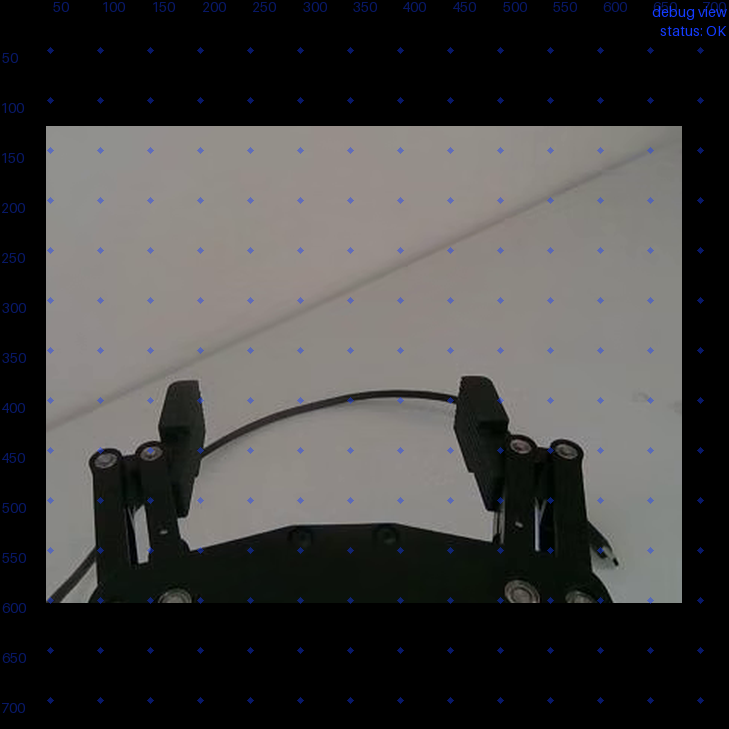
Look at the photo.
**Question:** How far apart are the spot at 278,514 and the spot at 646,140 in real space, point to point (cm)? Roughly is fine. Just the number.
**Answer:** 63

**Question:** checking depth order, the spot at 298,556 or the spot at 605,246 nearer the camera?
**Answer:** spot at 298,556

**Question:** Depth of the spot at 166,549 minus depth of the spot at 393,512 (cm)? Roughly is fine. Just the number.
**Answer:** -17

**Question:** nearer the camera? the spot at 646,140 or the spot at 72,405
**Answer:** spot at 72,405

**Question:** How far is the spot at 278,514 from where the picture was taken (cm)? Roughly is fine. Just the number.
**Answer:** 29

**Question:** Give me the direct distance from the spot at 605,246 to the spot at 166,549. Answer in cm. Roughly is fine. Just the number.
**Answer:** 49

